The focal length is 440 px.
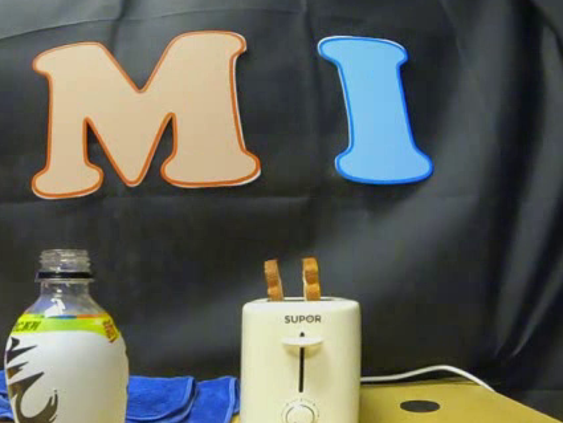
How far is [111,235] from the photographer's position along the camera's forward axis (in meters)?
0.615

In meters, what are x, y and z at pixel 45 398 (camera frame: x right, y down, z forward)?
(-0.098, 0.089, 0.142)

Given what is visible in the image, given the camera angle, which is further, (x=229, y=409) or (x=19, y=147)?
(x=19, y=147)

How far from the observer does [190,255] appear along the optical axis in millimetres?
618

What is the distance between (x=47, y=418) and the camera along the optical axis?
0.140m

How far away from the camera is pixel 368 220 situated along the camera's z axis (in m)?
0.636

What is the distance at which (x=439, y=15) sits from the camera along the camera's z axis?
707 millimetres

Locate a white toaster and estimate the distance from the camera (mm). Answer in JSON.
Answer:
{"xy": [301, 369], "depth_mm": 366}

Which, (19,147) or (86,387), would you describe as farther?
(19,147)

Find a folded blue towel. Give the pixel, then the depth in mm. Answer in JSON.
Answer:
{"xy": [143, 407], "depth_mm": 419}

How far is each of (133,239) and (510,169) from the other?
628 mm

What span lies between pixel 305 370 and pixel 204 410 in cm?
18.2

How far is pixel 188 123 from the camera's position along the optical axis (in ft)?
2.080

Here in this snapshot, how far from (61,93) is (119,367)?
0.631 meters

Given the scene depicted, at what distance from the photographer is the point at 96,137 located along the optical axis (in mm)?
627

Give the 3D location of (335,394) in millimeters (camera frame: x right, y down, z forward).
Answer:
(59, 191, 363)

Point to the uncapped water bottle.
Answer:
[72,418]

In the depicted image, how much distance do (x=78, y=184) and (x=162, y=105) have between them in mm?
197

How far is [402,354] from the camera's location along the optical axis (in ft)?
2.016

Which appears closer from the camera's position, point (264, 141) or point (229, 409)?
point (229, 409)
